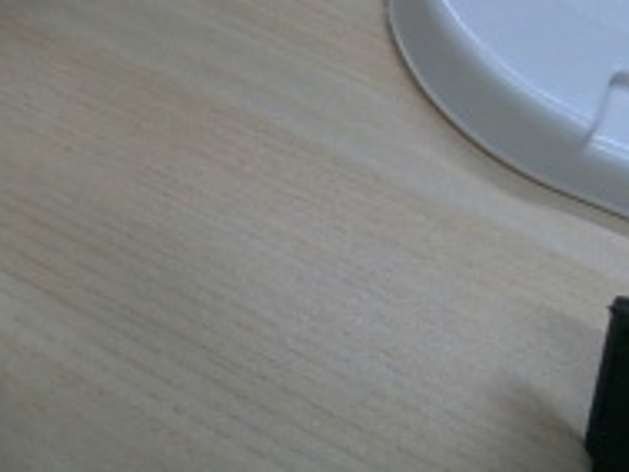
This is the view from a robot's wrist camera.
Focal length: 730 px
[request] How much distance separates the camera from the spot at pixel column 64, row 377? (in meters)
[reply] 0.095 meters or so.
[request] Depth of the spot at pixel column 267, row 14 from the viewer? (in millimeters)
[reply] It's about 135 millimeters away.
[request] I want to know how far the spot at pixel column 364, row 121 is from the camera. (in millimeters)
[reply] 126 millimeters from the camera.
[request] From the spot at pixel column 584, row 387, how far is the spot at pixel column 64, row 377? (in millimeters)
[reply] My estimate is 72 millimeters.
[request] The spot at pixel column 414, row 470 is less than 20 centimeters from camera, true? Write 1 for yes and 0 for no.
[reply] 1
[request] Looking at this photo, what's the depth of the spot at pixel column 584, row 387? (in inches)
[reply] 4.3 inches.
